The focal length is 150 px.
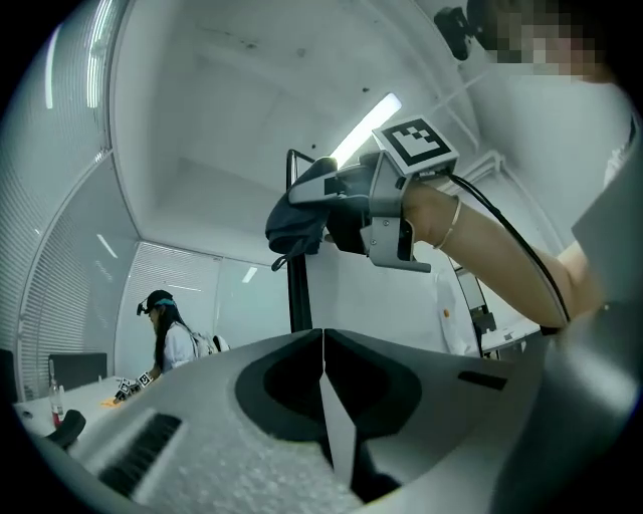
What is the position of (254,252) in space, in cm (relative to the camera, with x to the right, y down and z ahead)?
(-101.5, -7.6, 217.7)

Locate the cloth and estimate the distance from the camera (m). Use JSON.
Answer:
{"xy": [296, 224], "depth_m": 0.182}

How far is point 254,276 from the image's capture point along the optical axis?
2.072 metres

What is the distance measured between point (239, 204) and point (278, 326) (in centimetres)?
200.2

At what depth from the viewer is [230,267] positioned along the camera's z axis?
1913 mm

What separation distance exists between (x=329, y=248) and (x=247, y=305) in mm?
2046

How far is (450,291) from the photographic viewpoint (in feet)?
1.650

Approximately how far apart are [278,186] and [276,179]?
0.157m

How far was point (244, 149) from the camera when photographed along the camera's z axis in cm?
185.5

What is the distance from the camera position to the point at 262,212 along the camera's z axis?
2.423 metres

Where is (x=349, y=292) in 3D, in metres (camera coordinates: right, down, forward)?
(0.037, 0.048, 0.203)

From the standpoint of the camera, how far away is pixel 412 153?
112 mm

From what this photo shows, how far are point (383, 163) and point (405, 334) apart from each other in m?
0.267

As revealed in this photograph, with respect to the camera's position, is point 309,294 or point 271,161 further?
point 271,161

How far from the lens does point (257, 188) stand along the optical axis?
246.9cm

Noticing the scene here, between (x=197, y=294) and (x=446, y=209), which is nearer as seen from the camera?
(x=446, y=209)

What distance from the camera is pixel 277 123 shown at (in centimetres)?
162.8

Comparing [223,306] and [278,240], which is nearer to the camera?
[278,240]
